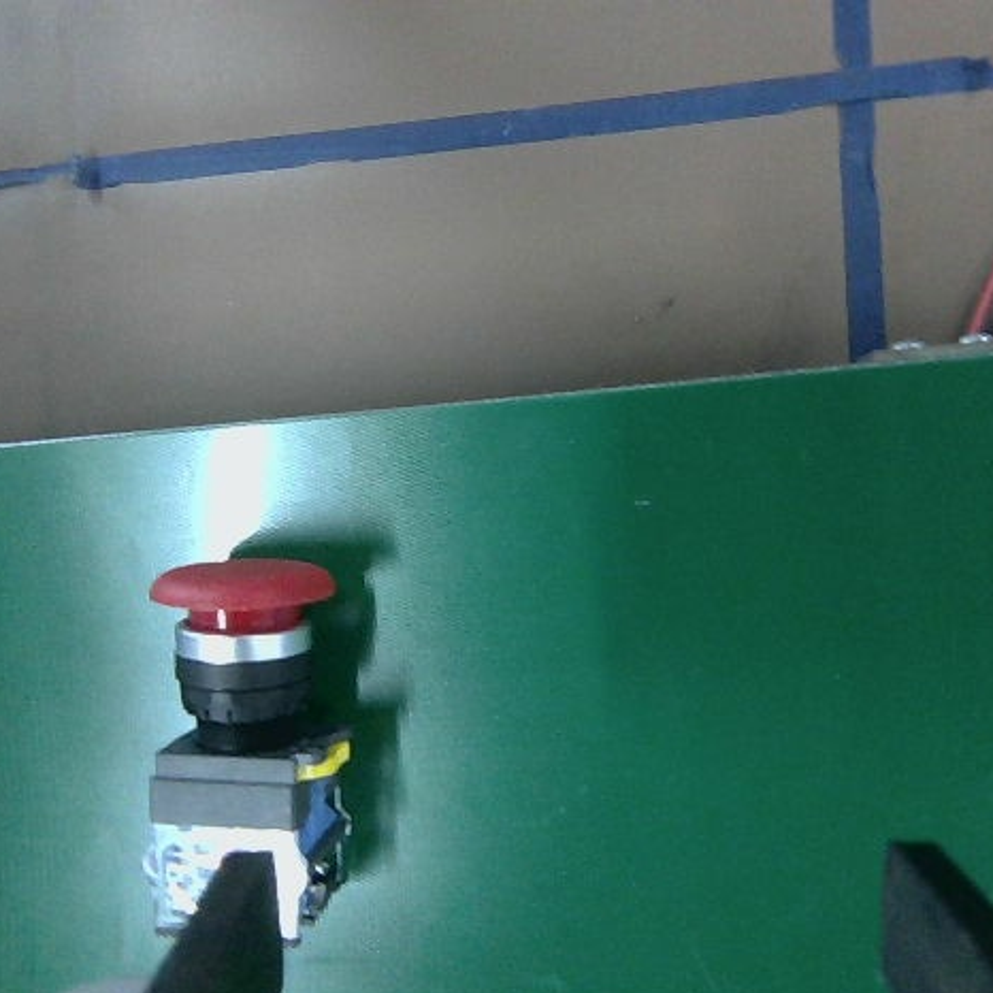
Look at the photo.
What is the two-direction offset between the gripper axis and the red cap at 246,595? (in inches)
Go 2.7 inches left and 1.3 inches up.
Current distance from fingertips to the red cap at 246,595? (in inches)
Something like 3.7 inches.
